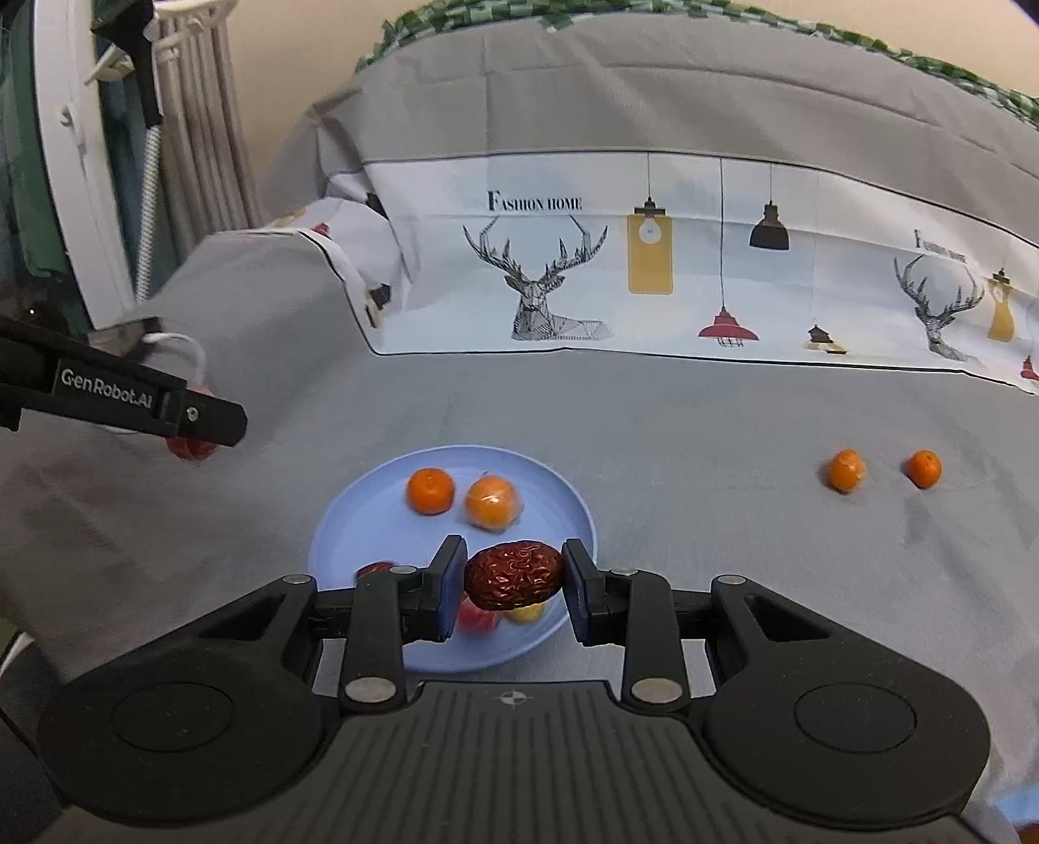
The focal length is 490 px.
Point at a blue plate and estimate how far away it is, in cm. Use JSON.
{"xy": [369, 522], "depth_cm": 36.2}
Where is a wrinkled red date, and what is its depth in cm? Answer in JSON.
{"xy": [510, 575], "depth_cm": 12.7}
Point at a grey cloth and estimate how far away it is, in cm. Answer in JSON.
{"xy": [694, 464], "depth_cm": 40.3}
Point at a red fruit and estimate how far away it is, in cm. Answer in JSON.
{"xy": [481, 622], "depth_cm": 27.8}
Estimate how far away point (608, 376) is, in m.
0.518
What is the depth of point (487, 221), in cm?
61.6
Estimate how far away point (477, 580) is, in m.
0.127
